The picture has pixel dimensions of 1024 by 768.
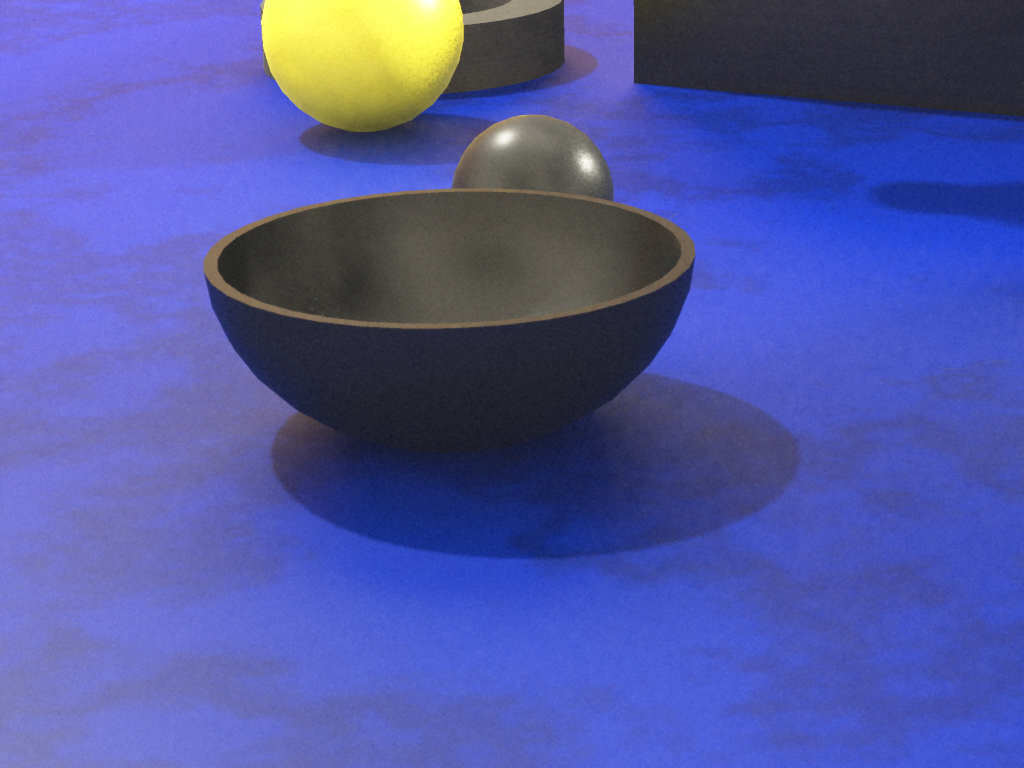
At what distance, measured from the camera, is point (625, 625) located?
0.412m

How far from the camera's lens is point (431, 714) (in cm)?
38.2

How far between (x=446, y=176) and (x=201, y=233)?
90 millimetres

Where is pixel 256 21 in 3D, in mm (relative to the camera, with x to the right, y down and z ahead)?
(-107, -151, 965)

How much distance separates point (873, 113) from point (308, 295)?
306 mm

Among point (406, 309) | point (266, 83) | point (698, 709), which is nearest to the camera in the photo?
point (698, 709)

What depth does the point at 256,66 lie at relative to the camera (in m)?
0.878

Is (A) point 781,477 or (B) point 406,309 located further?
(B) point 406,309

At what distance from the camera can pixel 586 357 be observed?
1.530 ft

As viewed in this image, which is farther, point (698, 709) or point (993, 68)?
point (993, 68)

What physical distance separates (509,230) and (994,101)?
0.930 feet

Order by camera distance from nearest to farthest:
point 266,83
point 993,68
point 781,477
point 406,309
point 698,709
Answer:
point 698,709 → point 781,477 → point 406,309 → point 993,68 → point 266,83

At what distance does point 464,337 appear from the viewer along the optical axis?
45.4cm

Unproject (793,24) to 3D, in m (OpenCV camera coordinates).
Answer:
(0.097, -0.124, 0.800)

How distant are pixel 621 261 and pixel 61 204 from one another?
0.752 ft

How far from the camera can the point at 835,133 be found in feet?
2.480

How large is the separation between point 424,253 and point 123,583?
5.71 inches

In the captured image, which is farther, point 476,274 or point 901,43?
point 901,43

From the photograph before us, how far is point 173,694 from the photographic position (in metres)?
0.391

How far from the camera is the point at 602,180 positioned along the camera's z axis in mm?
597

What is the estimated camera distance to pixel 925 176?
70.2 cm

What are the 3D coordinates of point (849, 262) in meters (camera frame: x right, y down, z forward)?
(0.090, -0.032, 0.619)

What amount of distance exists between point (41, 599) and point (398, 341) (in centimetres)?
8.5
